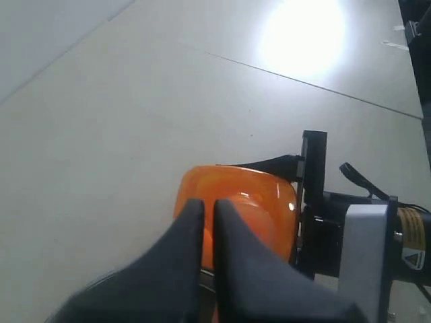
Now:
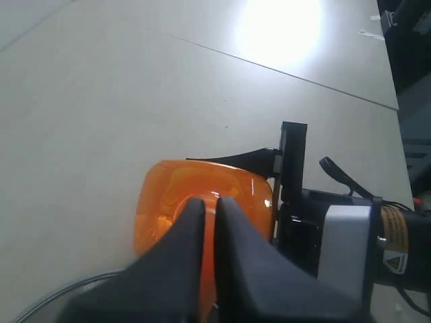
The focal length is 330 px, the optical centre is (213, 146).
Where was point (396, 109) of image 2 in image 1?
[421, 117]
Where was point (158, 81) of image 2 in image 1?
[187, 92]
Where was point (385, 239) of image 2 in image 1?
[401, 235]
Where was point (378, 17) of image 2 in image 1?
[402, 28]
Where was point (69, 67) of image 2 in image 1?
[107, 81]
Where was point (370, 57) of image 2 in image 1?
[393, 67]
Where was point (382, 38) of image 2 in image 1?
[406, 48]
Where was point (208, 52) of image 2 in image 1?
[233, 65]
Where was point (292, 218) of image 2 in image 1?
[315, 218]
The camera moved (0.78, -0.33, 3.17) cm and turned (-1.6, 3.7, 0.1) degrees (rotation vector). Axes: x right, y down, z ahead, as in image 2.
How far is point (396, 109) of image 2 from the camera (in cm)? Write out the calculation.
Match in image 1: (421, 117)
Lens distortion: small
Without the rotation = (421, 117) rotated by (1.6, -3.7, -0.1) degrees = (393, 109)
Disparity in x = 393 - 396 = -3 px, too small to triangulate
Depth by eye: about 65.6 cm
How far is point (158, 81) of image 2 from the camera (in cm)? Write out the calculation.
Match in image 1: (187, 92)
Lens distortion: small
Without the rotation = (187, 92) rotated by (1.6, -3.7, -0.1) degrees = (165, 82)
Disparity in x = 165 - 158 = 7 px, too small to triangulate
Depth by eye: about 59.1 cm
